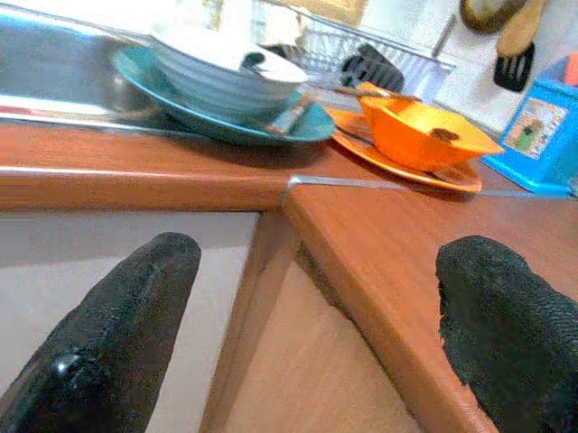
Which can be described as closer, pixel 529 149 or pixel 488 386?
pixel 488 386

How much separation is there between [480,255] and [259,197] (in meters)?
0.252

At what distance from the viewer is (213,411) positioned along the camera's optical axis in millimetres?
582

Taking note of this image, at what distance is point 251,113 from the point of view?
344 millimetres

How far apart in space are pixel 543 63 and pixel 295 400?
71.1 centimetres

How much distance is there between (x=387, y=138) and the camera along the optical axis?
425 millimetres

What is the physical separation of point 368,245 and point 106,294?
0.242 m

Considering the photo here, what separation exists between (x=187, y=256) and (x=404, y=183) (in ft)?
1.167

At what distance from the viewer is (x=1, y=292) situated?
301 mm

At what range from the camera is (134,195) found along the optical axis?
0.884 ft

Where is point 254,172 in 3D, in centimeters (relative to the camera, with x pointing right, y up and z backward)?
(-3.1, 3.5, -32.4)

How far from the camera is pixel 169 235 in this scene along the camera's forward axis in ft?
0.308

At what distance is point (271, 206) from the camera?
1.105 ft

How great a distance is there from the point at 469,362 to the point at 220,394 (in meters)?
0.544

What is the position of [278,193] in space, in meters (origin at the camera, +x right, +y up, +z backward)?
(-0.009, 0.017, -0.333)

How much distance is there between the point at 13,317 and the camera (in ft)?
1.056

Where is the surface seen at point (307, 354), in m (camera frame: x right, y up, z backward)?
(0.018, -0.139, -0.354)

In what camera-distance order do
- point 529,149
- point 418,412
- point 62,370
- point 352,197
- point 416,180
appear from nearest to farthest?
point 62,370 < point 418,412 < point 352,197 < point 416,180 < point 529,149

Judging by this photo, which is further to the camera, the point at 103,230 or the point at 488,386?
the point at 103,230

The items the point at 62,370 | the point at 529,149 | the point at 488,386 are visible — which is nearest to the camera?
the point at 62,370

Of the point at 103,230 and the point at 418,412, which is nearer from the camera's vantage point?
the point at 418,412

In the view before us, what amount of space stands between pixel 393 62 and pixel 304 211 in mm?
583

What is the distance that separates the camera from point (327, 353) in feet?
1.056
